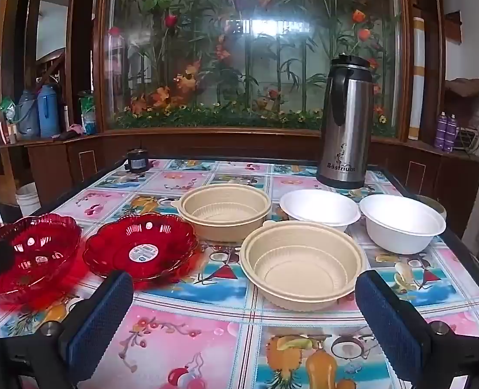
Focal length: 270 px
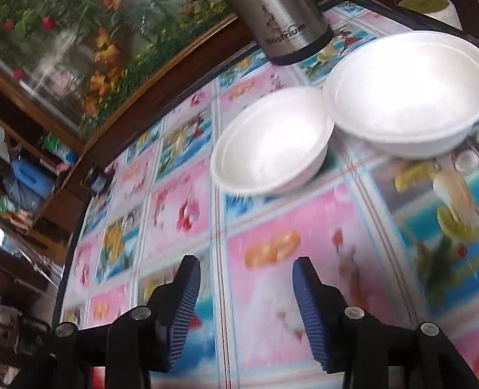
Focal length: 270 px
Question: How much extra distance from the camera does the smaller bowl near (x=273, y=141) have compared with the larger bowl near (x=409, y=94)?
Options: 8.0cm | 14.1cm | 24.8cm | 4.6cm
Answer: 8.0cm

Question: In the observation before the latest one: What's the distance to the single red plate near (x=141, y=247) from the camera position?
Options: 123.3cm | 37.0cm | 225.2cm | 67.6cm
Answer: 37.0cm

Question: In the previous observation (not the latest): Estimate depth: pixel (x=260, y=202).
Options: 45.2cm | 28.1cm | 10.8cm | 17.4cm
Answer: 45.2cm

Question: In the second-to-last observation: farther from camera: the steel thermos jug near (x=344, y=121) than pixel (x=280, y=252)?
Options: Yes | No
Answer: Yes

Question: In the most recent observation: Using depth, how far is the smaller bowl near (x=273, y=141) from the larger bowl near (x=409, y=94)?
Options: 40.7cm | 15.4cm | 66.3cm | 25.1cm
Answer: 15.4cm

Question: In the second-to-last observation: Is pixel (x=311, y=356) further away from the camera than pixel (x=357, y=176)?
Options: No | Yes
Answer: No

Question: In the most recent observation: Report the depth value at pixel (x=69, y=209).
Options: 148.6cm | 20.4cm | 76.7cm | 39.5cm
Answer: 148.6cm

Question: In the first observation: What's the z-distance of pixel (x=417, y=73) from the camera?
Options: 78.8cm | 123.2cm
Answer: 123.2cm

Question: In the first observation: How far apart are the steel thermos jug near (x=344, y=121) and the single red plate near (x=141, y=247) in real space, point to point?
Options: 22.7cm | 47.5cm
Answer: 47.5cm

